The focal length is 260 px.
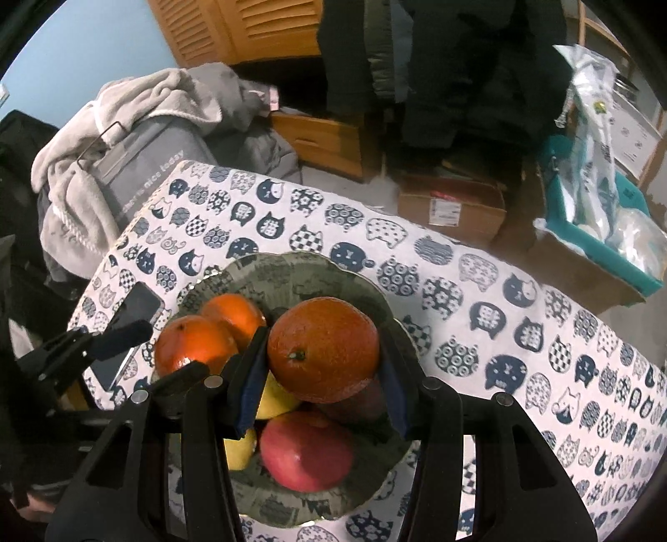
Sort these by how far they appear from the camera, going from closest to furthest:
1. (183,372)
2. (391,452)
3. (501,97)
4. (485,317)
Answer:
(183,372) < (391,452) < (485,317) < (501,97)

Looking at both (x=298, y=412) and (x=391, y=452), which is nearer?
(x=391, y=452)

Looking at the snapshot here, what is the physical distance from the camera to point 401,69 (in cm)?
31.4

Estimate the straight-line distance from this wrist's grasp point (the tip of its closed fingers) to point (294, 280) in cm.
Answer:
14.5

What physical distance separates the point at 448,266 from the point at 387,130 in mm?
580

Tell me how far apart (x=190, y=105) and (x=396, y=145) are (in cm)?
54.6

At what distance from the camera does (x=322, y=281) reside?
259 millimetres

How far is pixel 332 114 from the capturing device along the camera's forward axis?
0.651 m

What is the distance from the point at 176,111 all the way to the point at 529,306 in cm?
57.0

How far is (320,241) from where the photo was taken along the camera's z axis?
0.900 feet

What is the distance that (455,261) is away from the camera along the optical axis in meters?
0.226

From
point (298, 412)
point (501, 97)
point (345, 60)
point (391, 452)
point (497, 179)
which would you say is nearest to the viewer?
point (391, 452)

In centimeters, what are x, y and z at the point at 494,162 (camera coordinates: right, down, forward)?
(49.0, -30.5, 56.7)

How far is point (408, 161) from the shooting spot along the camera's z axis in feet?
2.144

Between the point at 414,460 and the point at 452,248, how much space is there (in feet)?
0.659

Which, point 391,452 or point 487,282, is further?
point 487,282

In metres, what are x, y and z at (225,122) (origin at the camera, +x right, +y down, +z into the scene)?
(-0.256, -0.386, 0.561)

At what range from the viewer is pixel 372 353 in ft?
0.305

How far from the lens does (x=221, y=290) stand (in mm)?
258

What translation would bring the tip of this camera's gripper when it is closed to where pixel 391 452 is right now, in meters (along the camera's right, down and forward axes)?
(0.049, 0.096, 0.017)

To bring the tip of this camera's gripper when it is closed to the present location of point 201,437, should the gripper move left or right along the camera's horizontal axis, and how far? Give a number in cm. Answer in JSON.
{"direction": "left", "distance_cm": 3.2}

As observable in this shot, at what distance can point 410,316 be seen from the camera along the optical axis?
0.225 meters

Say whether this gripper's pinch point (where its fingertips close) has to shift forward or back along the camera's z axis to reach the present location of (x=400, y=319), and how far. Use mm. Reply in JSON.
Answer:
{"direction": "forward", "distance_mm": 99}

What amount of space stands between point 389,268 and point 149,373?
30.6cm

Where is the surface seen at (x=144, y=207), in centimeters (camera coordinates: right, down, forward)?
(-30.7, -10.8, 35.8)

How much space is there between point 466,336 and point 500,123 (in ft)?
1.344

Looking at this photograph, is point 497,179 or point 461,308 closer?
point 461,308
